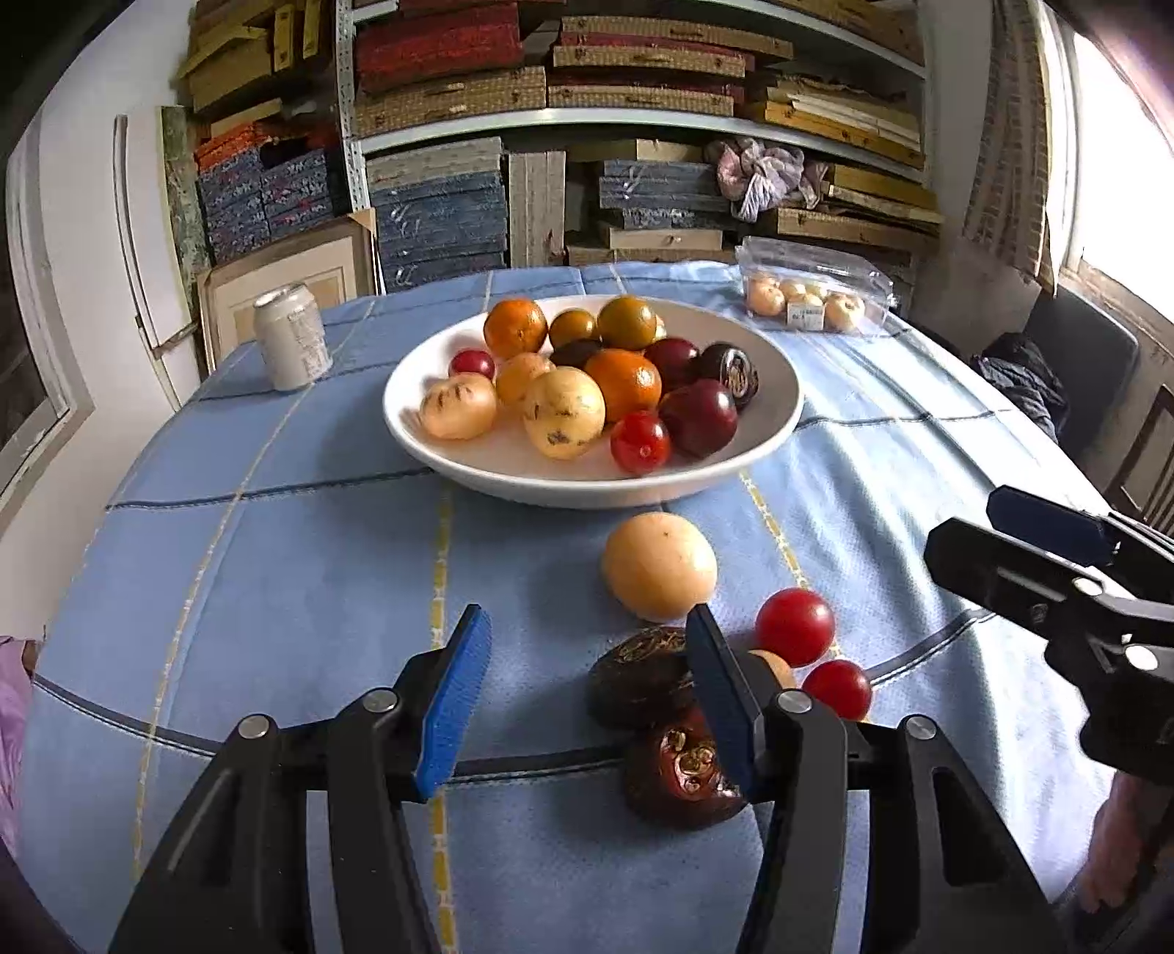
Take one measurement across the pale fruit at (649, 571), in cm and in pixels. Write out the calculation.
Physical size ≈ 4.1 cm
Endpoints: (613, 595), (705, 536)
Size in pixels = sqrt((705 - 613)^2 + (595 - 536)^2) = 109 px
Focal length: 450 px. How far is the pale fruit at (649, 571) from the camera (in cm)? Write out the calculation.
Depth = focal length * physical size / size in pixels = 450 * 4.1 / 109 = 16.9 cm
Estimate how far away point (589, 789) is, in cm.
12.6
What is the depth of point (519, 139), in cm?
101.5
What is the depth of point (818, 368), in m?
0.340
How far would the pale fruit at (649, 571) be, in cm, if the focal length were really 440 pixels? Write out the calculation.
Depth = focal length * physical size / size in pixels = 440 * 4.1 / 109 = 16.6 cm
